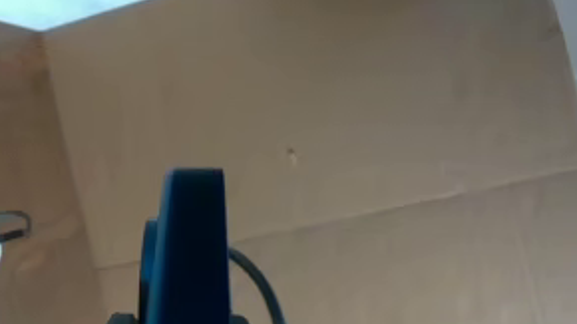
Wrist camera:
**Question:** What distance is the spot at (275, 122) from the camera at? Reply in plain English.
**Answer:** Its depth is about 1009 mm.

**Question:** Please report the distance between the lens and the spot at (367, 76). Reply in plain English.
**Answer:** 988 mm, roughly.

**Question:** More than 1900 mm between the camera and the spot at (104, 245)? Write 1 for yes and 0 for no.
**Answer:** 0

**Question:** Tell me how far into the scene the spot at (490, 136) sits, measured from the camera. Reply in plain English.
**Answer:** Around 979 mm.

**Question:** Compute the depth of the spot at (253, 207) in camera coordinates. Reply in plain English.
**Answer:** Around 1027 mm.

**Question:** depth of the spot at (384, 259)
Reply in plain English.
**Answer:** The camera is 1015 mm from the spot at (384, 259).

**Question:** What's the depth to the spot at (265, 187)? Reply in plain English.
**Answer:** 1022 mm.

